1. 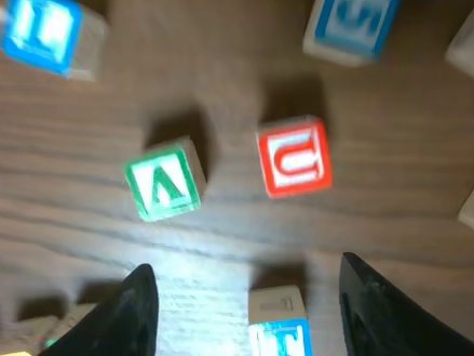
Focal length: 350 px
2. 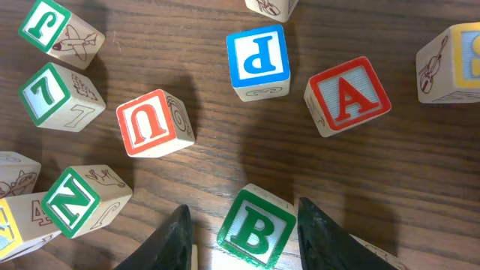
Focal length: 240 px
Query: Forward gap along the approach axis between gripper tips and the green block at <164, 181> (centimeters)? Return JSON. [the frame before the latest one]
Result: {"answer_cm": 7.1}
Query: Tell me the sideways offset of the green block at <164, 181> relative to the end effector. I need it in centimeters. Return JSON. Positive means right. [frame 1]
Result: {"right_cm": -3.4}
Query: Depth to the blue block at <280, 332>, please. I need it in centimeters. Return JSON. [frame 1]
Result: {"answer_cm": 17.5}
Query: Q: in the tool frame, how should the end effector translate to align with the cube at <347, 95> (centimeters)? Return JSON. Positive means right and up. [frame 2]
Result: {"right_cm": 5.2, "up_cm": 4.0}
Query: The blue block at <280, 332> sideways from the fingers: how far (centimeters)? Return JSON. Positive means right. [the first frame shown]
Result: {"right_cm": 2.1}
